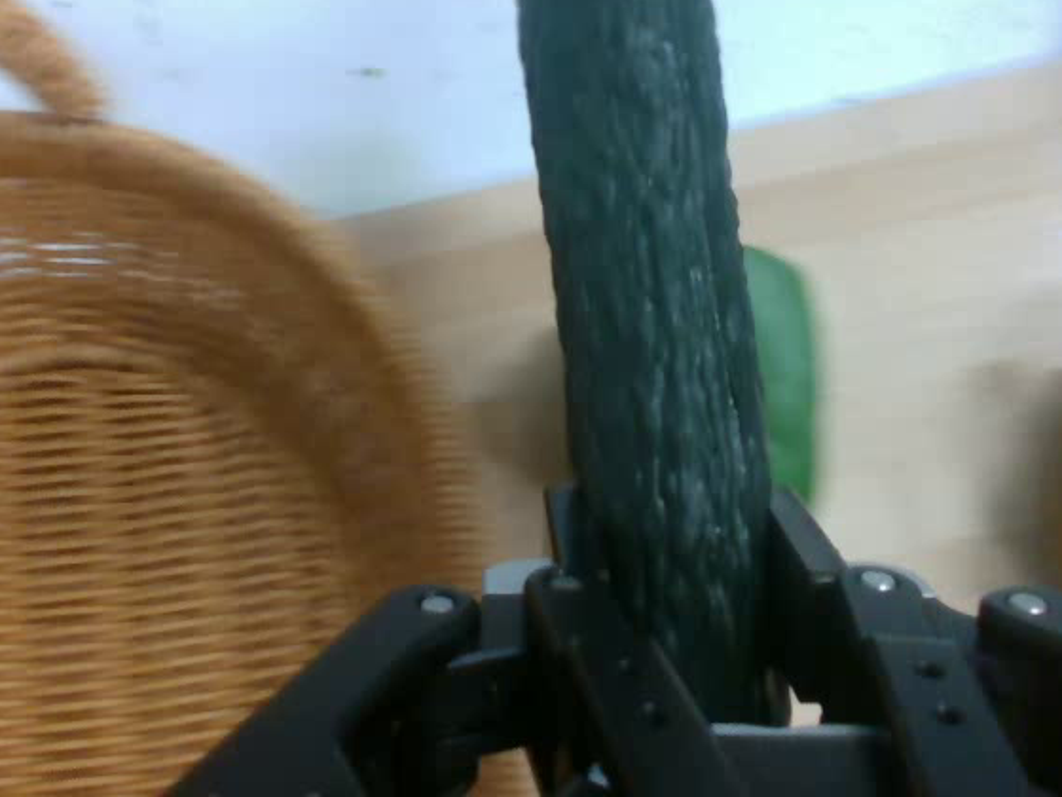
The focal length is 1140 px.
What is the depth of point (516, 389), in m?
0.344
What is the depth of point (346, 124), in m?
0.380
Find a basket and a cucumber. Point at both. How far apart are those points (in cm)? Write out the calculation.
Basket: at (105, 458), depth ≈ 34.2 cm
Cucumber: at (643, 249), depth ≈ 15.6 cm
Difference across the image ≈ 14.2 cm
Depth difference = 34.2 − 15.6 = 18.6 cm
Distance = √(difference across the image² + depth difference²) = √(14.2² + 18.6²) = 23.4 cm
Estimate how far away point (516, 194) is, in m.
0.364
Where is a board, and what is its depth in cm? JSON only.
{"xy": [937, 192], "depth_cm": 35.2}
